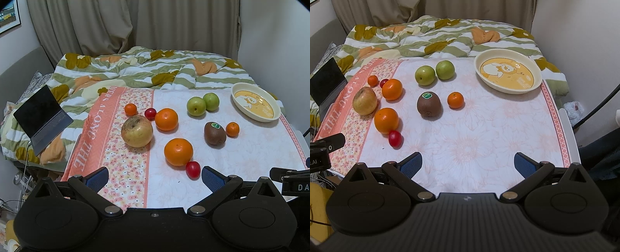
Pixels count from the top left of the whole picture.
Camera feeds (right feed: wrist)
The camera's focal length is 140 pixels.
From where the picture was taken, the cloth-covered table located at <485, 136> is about 29.8 cm away.
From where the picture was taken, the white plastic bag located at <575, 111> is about 67.1 cm away.
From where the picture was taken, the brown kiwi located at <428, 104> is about 29.3 cm away.
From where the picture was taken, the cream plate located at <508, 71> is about 41.0 cm away.
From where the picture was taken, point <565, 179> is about 6.1 cm away.
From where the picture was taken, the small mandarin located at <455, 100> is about 31.7 cm away.
